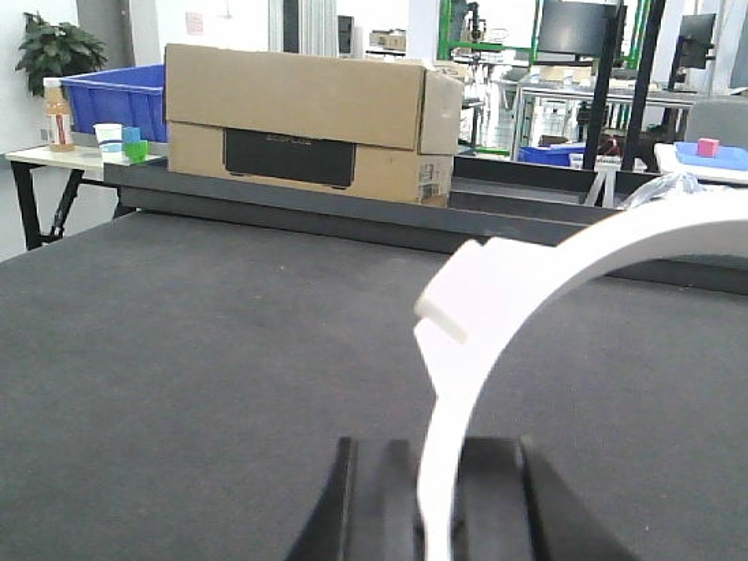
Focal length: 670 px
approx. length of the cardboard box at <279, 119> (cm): 51
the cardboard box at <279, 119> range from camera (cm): 113
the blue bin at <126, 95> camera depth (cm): 180
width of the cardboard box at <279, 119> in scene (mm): 214
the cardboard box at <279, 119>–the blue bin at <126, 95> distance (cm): 91
